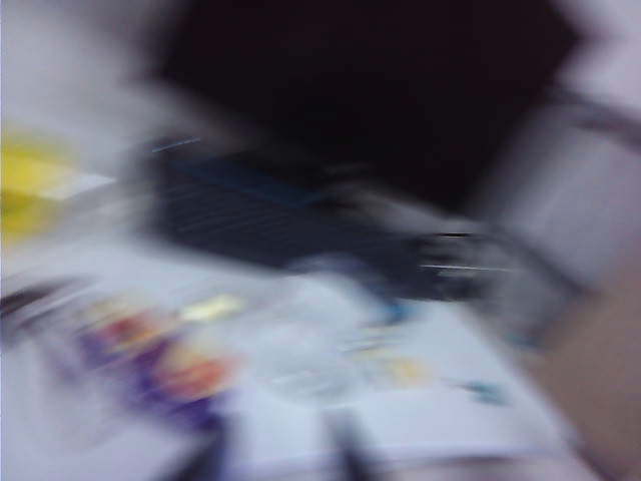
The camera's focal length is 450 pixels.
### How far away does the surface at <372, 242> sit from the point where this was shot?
About 64.8 centimetres from the camera.

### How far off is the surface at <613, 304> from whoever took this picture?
The surface at <613, 304> sits about 64.5 centimetres away.

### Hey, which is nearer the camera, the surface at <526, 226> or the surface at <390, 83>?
The surface at <390, 83>, I think.

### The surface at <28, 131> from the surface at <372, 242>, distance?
Estimated: 42.3 centimetres.

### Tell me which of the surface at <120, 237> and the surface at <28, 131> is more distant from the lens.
It would be the surface at <28, 131>.

